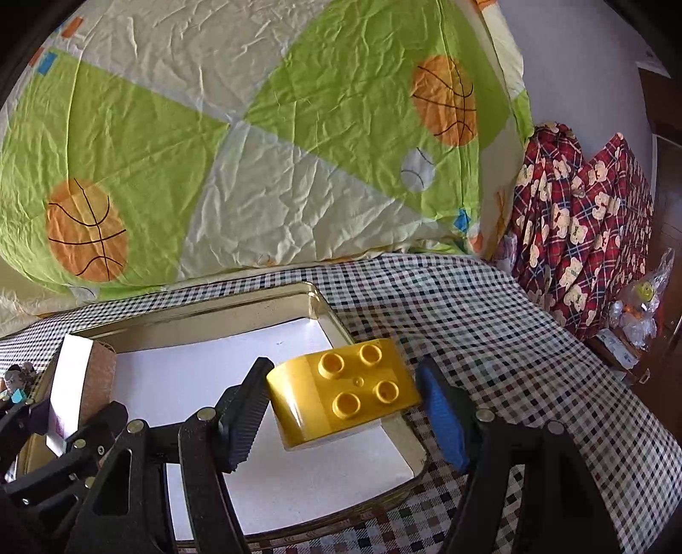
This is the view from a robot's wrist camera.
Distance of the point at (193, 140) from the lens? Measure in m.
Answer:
0.228
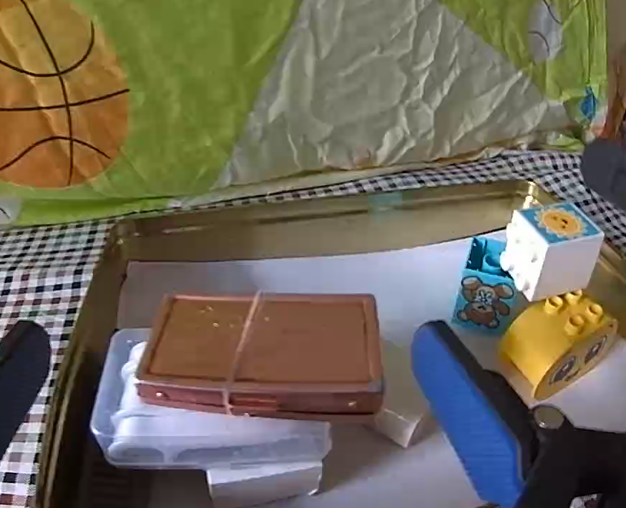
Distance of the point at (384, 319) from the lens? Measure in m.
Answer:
0.244
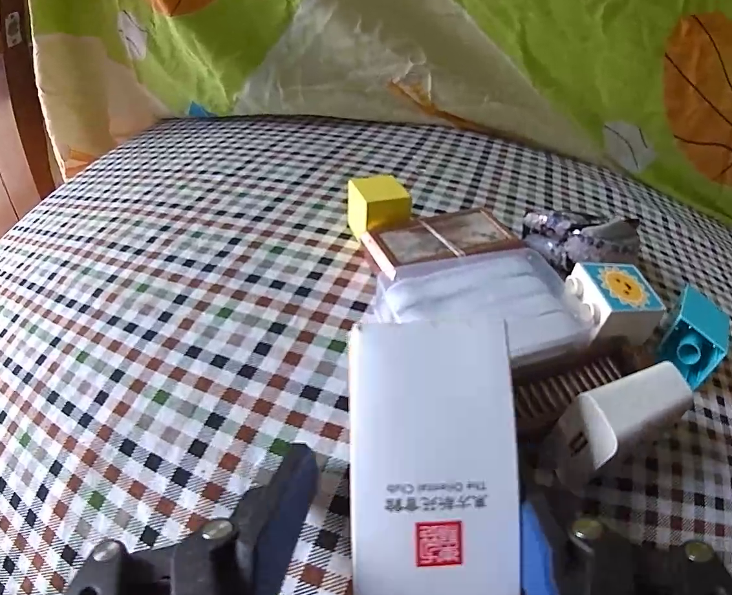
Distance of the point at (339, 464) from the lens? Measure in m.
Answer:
0.122
